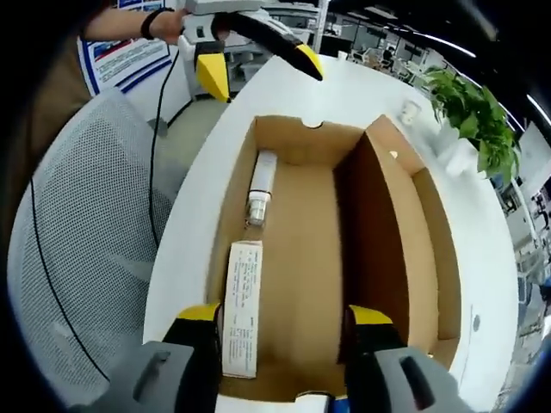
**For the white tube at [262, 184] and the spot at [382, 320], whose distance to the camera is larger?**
The white tube at [262, 184].

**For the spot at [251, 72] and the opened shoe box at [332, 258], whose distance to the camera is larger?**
The spot at [251, 72].

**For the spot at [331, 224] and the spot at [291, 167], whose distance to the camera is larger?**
The spot at [291, 167].

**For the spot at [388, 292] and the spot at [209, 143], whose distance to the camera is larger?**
The spot at [209, 143].

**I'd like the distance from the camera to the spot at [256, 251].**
Approximately 153 mm.

